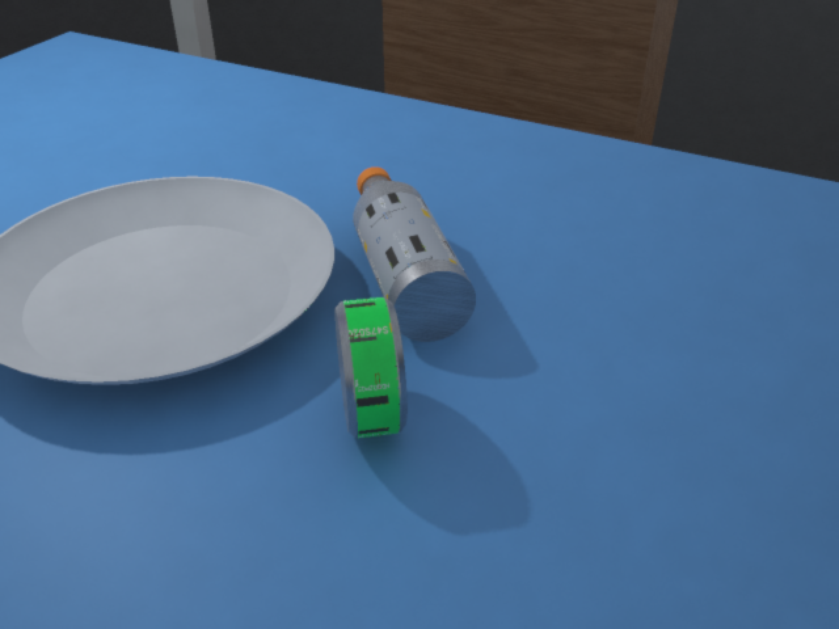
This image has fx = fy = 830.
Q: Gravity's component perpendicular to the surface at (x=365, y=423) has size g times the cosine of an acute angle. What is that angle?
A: ~79 deg.
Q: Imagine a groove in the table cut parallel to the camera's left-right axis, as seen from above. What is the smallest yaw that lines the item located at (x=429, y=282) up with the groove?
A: ~74 deg.
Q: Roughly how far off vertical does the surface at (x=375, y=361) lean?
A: ~45 deg.
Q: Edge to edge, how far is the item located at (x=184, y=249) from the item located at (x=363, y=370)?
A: ~0.038 m.
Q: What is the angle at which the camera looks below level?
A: ~37 deg.
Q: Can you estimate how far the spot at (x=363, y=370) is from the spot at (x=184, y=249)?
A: ~0.283 m.
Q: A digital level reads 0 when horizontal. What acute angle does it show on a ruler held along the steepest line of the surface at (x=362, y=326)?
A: ~15 deg.
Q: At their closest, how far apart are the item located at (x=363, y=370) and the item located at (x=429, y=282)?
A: ~0.027 m.
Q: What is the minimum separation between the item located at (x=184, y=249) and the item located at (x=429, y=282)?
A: ~0.023 m.
